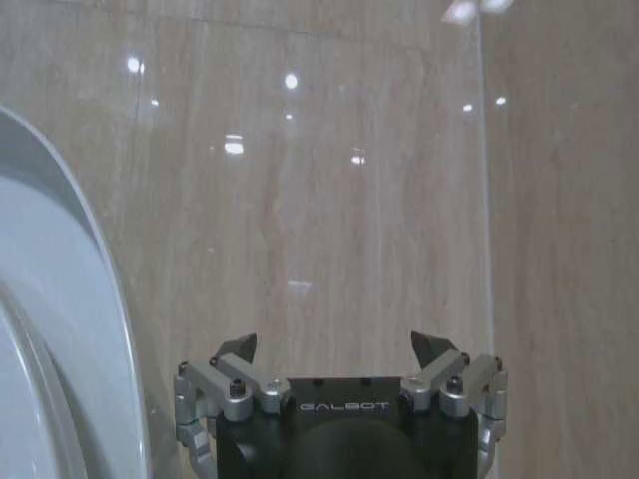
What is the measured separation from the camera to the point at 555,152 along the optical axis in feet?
1.15

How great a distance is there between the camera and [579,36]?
0.33m

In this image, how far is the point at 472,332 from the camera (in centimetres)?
44.6

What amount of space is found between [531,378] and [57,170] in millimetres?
458

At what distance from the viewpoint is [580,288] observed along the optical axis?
0.32 m

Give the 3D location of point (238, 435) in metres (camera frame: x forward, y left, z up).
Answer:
(0.116, 0.030, -0.051)

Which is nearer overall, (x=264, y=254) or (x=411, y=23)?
(x=264, y=254)

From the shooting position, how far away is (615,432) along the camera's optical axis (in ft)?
0.92

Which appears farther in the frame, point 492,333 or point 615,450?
point 492,333

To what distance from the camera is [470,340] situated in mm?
445

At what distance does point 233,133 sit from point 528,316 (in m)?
0.41

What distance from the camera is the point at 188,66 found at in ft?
1.41

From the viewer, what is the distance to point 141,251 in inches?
16.06

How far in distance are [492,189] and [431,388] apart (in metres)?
0.39

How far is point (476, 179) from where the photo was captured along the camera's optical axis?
1.526 ft

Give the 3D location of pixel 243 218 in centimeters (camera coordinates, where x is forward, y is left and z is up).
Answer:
(42.6, 10.2, 2.6)

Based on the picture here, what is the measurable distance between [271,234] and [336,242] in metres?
0.09

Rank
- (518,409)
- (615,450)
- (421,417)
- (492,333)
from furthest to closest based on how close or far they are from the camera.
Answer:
(492,333), (518,409), (615,450), (421,417)

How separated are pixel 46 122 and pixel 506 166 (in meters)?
0.59

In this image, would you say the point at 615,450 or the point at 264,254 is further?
the point at 264,254

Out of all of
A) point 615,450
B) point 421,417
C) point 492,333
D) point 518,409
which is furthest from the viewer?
point 492,333

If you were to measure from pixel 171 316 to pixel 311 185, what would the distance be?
219 millimetres

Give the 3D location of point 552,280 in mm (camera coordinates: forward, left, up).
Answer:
(349, -252, -30)
